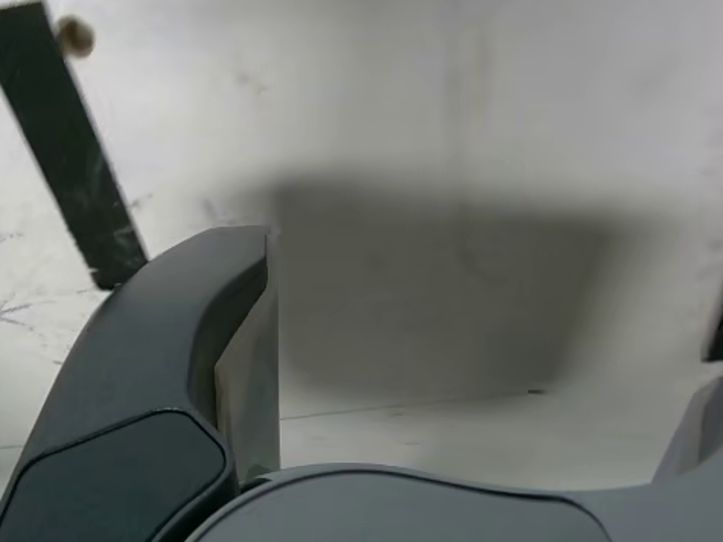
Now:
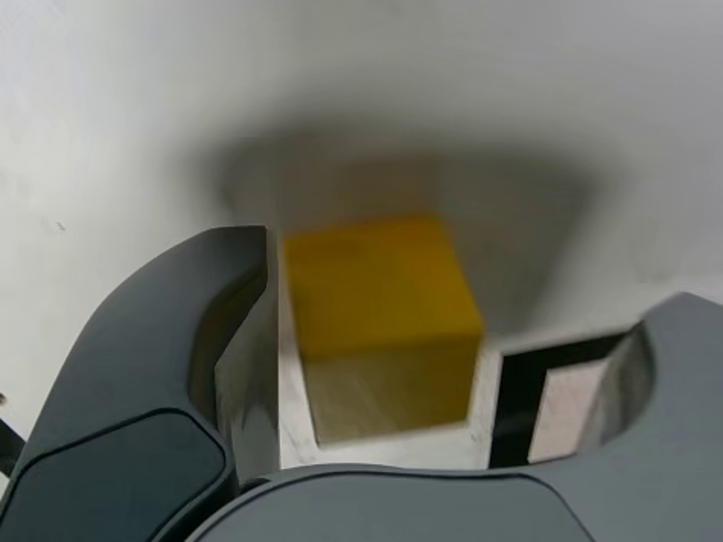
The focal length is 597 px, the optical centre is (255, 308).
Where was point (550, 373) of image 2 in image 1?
out of view
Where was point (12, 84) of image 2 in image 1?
out of view
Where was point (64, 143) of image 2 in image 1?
out of view
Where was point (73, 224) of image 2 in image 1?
out of view
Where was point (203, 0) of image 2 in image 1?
out of view
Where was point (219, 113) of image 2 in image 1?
out of view
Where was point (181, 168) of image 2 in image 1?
out of view
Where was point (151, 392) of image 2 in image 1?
on the gripper
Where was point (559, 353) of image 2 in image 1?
out of view
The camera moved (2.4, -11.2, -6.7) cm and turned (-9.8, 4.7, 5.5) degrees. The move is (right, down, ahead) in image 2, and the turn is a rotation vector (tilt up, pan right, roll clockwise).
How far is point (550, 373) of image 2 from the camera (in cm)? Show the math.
Match in image 1: out of view, so can't triangulate
Estimated depth ≈ 20.6 cm
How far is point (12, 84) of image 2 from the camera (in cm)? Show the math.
Match in image 1: out of view, so can't triangulate
Estimated depth ≈ 11.6 cm
